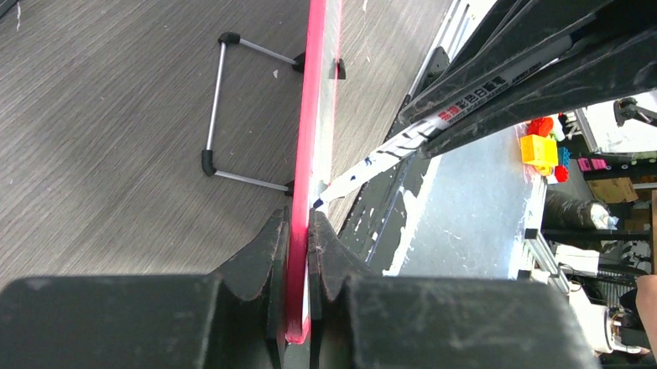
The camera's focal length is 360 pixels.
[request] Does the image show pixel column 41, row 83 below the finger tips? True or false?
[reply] false
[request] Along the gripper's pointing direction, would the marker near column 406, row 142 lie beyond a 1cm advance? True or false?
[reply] true
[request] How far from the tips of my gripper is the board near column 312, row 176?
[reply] 2.7cm
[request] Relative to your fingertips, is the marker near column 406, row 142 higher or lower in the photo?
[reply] higher
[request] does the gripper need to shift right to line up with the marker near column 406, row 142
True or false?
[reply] true
